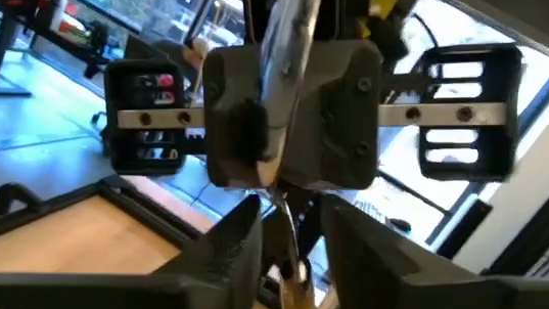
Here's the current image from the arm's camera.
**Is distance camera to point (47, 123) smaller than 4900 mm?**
yep

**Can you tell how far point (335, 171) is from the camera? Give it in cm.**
about 12.6 cm

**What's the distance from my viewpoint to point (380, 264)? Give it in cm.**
about 6.6 cm

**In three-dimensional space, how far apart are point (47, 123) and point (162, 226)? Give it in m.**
about 2.569 m

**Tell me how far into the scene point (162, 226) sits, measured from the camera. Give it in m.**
about 0.689 m

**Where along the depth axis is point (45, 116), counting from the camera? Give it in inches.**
about 106.5 in

